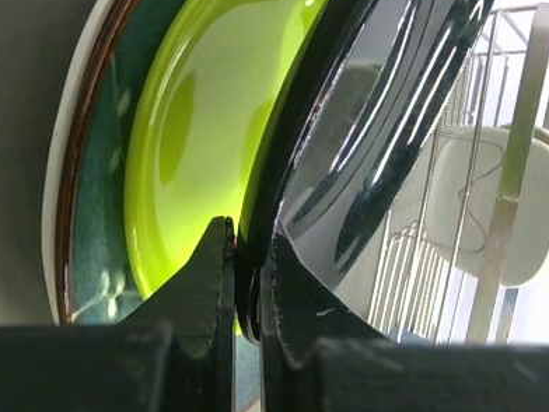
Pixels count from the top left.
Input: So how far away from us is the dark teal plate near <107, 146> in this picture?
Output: ~146 millimetres
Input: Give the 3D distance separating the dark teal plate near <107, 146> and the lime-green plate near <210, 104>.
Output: ~56 millimetres
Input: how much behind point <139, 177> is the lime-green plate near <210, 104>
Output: ~34 millimetres
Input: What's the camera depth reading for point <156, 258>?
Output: ~178 millimetres
